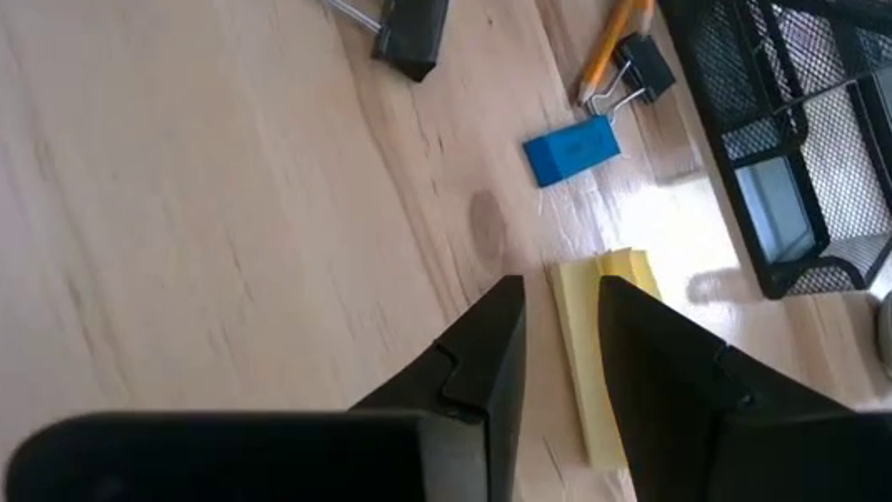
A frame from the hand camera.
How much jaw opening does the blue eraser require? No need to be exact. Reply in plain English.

Something like 2 cm.

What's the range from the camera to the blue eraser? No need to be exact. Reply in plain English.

22 cm, roughly.

